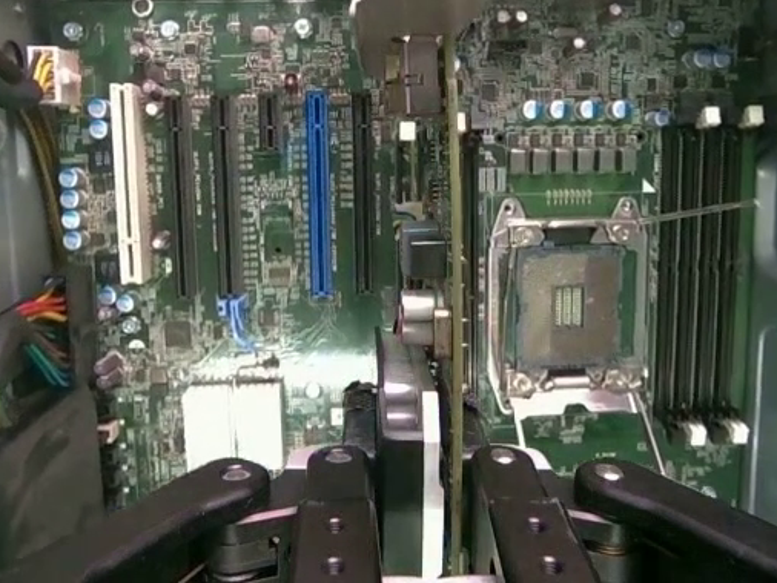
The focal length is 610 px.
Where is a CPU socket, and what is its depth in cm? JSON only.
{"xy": [570, 292], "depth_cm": 28.5}
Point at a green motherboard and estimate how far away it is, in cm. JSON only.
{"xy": [272, 307], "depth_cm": 27.9}
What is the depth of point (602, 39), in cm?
27.5
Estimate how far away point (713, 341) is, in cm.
29.0
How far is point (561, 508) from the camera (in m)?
0.09
